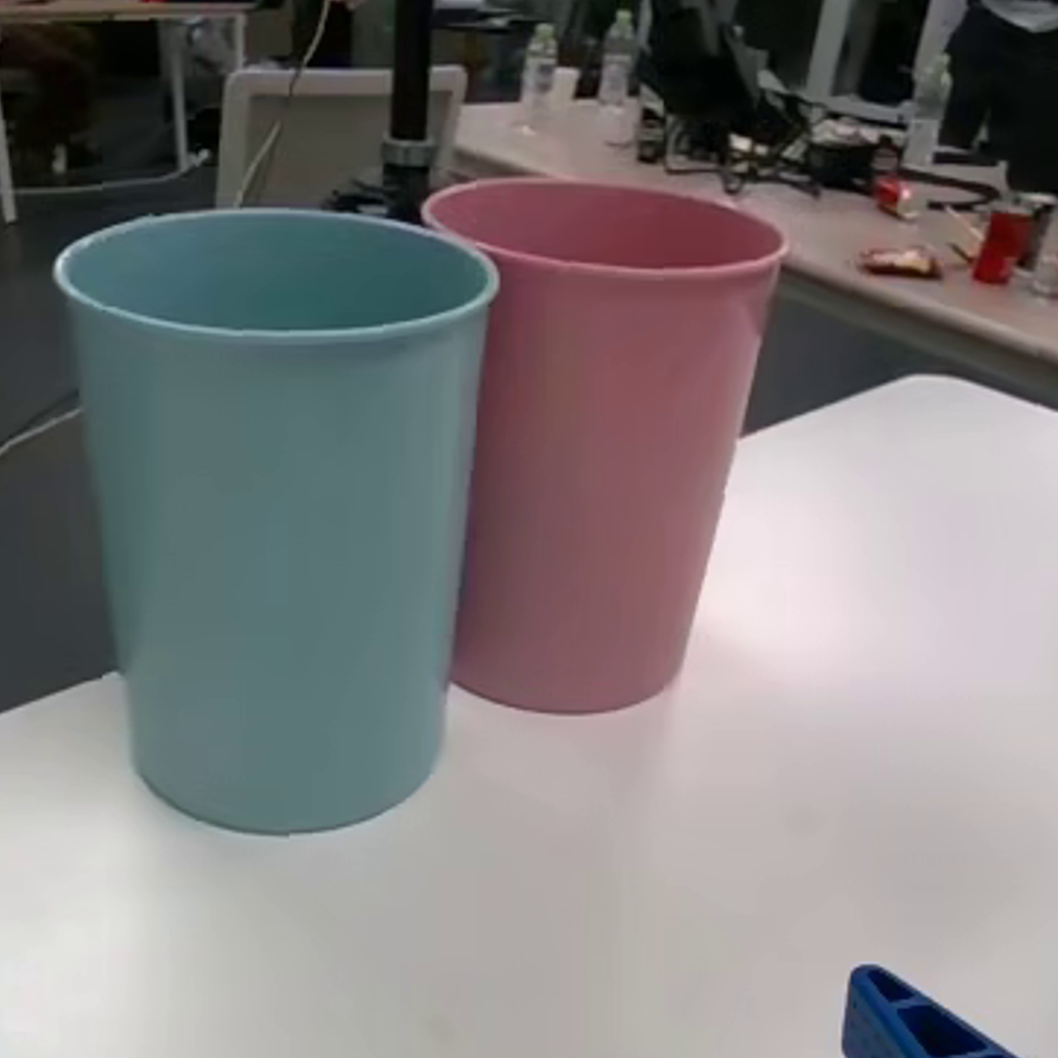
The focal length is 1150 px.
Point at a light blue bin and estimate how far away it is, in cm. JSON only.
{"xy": [282, 463], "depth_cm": 39.2}
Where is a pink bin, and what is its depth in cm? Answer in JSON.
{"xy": [618, 372], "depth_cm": 47.1}
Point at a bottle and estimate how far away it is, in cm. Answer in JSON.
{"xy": [539, 74], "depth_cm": 245.5}
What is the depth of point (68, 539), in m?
2.43
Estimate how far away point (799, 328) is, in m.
3.90
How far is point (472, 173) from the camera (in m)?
2.30
